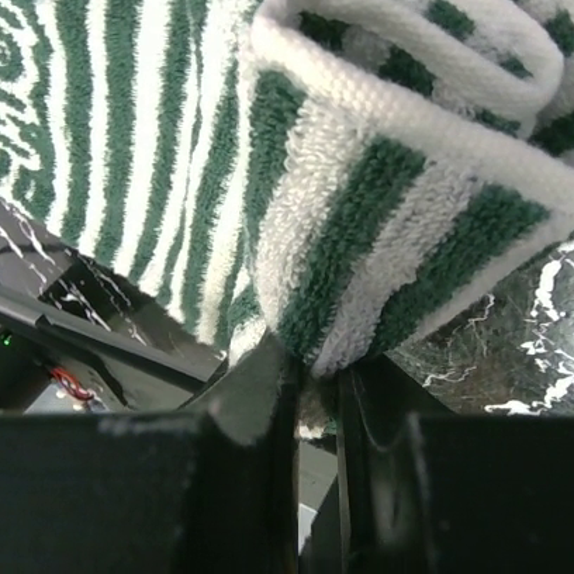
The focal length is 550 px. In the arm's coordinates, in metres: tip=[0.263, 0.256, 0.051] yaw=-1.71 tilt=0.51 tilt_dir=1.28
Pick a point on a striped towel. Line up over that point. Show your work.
Striped towel: pixel (313, 116)
Spot straight below the gripper: (385, 218)
Offset right in the image ≈ 0.010 m (as if seen from straight overhead; perspective puts the point's pixel left of the landing spot)
Offset up in the image ≈ 0.074 m
Image right, in the arm's axes = (cos(yaw), sin(yaw)) = (cos(-1.71), sin(-1.71)) = (-0.139, -0.990)
Image up, in the arm's axes = (-sin(yaw), cos(yaw)) = (0.990, -0.139)
Move = offset right * image right + offset up * image up = 0.010 * (-0.139, -0.990) + 0.074 * (0.990, -0.139) = (0.072, -0.020) m
Goal = tip + move = (0.263, 0.256) + (0.072, -0.020) = (0.335, 0.236) m
Distance to move = sqrt(0.072^2 + (-0.020)^2) = 0.075 m
Lined up before the move (within 0.02 m)? 0.075 >= 0.02, so no
